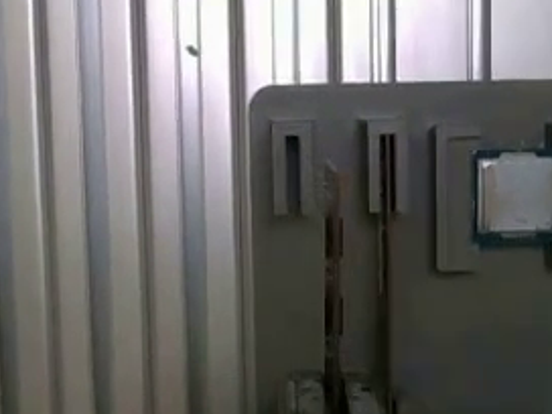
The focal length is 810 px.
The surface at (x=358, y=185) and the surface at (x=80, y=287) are 12.2 cm apart.
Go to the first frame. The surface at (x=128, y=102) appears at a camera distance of 32.5 cm.
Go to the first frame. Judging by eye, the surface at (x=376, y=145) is 29.8 cm from the camera.
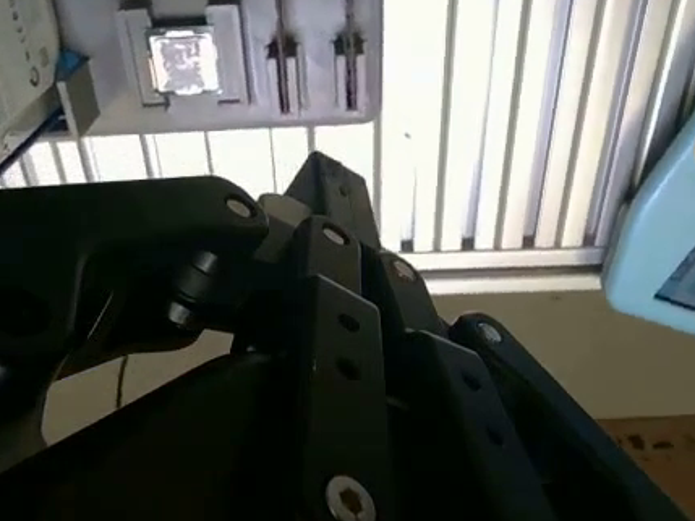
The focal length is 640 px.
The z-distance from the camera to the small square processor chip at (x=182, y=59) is 32.9 cm.
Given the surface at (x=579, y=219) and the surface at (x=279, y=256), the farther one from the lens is the surface at (x=579, y=219).
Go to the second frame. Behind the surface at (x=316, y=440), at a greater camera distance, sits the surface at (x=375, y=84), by 28.7 cm.
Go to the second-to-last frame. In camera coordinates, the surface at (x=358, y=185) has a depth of 31.6 cm.
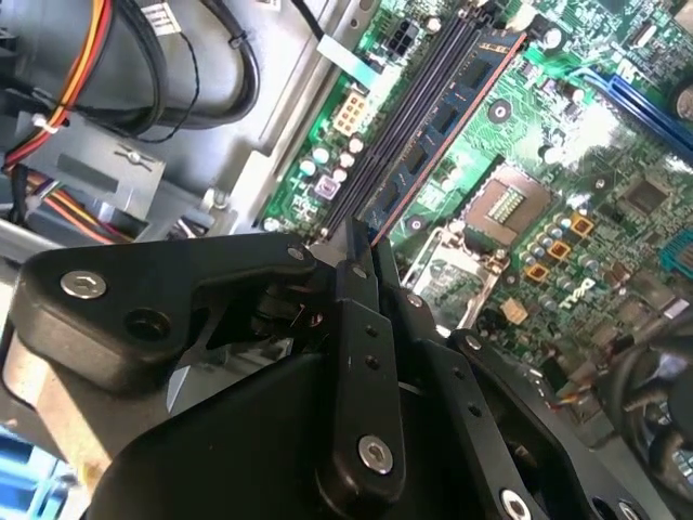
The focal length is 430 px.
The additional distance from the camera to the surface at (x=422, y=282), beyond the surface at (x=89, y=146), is 8.9 cm.
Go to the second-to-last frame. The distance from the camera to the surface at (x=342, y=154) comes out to 38.7 cm.
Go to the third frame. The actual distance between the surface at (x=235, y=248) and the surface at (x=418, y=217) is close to 16.8 cm.
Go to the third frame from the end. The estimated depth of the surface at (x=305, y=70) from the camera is 32.3 cm.
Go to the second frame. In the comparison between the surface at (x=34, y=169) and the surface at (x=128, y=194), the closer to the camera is the surface at (x=128, y=194).
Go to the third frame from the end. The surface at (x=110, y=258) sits 33.2 cm from the camera.
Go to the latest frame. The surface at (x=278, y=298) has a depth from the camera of 11.0 cm.
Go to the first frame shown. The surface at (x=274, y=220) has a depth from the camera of 32.2 cm.
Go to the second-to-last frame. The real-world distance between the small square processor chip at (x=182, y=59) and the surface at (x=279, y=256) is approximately 25.3 cm.
